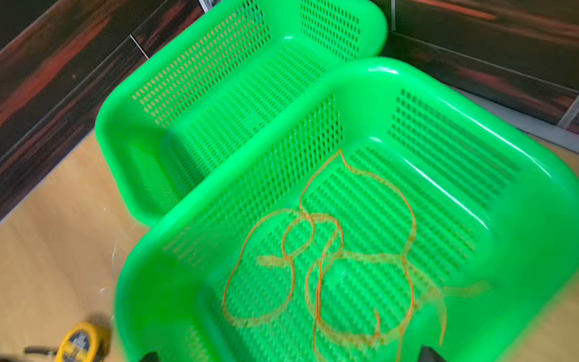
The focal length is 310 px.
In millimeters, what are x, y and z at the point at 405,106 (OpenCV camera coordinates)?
(122, -73, 329)

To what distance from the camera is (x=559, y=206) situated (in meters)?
0.233

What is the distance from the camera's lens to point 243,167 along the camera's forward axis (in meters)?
0.321

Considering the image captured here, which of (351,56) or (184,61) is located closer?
(351,56)

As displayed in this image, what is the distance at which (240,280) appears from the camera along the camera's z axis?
36.5 centimetres

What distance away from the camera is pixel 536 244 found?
251 millimetres

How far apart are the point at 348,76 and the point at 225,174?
6.49 inches

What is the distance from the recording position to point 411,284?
0.315m

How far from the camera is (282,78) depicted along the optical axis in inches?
19.97

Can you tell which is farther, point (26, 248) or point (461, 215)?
point (26, 248)

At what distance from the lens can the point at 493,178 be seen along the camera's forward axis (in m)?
0.282

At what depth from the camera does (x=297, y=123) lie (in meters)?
0.331

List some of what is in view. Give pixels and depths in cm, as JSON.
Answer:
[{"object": "yellow tape measure", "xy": [78, 352], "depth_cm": 36.8}]

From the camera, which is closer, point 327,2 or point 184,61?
point 327,2

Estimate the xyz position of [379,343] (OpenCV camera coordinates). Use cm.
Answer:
(8.9, 15.0, 29.9)

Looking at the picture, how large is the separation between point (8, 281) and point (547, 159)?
71.5 cm

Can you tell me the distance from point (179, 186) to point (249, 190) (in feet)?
0.559

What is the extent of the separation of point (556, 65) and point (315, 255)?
312mm
